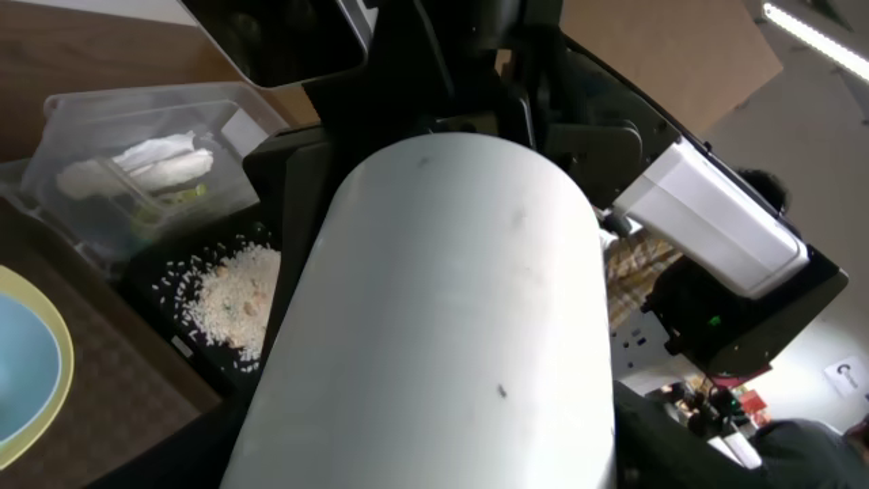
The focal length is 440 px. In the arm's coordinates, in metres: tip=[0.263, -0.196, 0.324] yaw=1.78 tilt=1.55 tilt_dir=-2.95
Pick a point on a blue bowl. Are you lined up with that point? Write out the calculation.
Blue bowl: pixel (29, 344)
Spot straight below the gripper: (433, 400)
Gap right in the image ≈ -0.105 m
Gap up in the image ≈ 0.166 m
Image right, in the arm's axes = (cos(yaw), sin(yaw)) = (cos(1.78), sin(1.78)) = (-0.208, 0.978)
Image up, in the arm's axes = (-sin(yaw), cos(yaw)) = (-0.978, -0.208)
Move = gap right * image right + gap up * image up = -0.105 * (-0.208, 0.978) + 0.166 * (-0.978, -0.208) = (-0.141, -0.137) m
New position = tip + move = (0.263, -0.196) + (-0.141, -0.137) = (0.122, -0.333) m
Length of the move = sqrt((-0.141)^2 + (-0.137)^2) = 0.197 m
Lined up (within 0.02 m)? 0.197 >= 0.02, so no
